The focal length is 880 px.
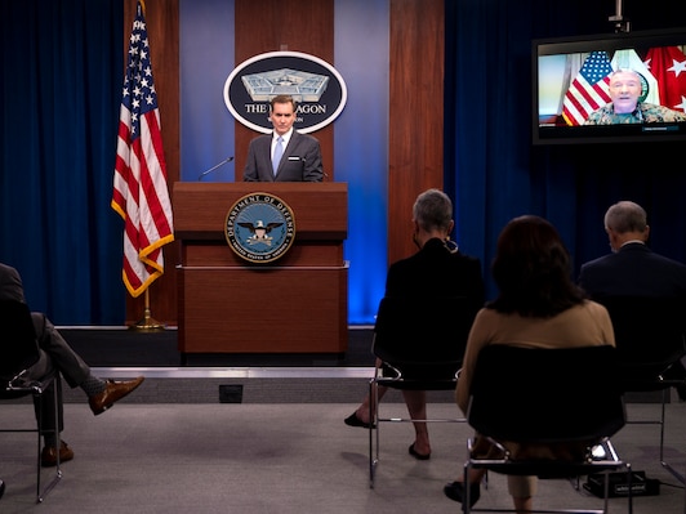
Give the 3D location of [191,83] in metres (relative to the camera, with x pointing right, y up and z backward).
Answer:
(-1.33, 1.52, -7.66)

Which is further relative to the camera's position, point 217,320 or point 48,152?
point 48,152

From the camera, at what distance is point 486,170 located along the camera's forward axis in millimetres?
7593

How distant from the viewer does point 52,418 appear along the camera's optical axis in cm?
406

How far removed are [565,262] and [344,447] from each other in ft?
7.36

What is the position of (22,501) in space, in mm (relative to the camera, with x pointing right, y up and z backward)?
(-1318, -1008, -3596)

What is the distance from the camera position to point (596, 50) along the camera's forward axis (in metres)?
6.86

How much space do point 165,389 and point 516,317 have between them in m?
3.35

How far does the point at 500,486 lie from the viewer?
382 cm

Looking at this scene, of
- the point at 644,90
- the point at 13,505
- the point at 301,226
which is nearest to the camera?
the point at 13,505

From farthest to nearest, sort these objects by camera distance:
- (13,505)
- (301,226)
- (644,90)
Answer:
(644,90) > (301,226) > (13,505)

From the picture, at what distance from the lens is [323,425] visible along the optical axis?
4.85 m

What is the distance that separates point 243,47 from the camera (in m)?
7.64

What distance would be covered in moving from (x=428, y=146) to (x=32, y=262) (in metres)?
3.59

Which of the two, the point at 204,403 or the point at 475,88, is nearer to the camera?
the point at 204,403

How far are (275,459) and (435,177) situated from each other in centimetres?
399

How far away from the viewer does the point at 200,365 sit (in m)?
5.54

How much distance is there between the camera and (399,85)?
7.63 meters

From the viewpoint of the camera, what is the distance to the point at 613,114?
22.5ft

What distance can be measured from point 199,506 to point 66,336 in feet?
13.0

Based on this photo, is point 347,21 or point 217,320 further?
point 347,21

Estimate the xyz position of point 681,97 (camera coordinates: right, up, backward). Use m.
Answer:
(2.60, 1.23, -6.74)

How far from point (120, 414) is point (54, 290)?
2.86 metres
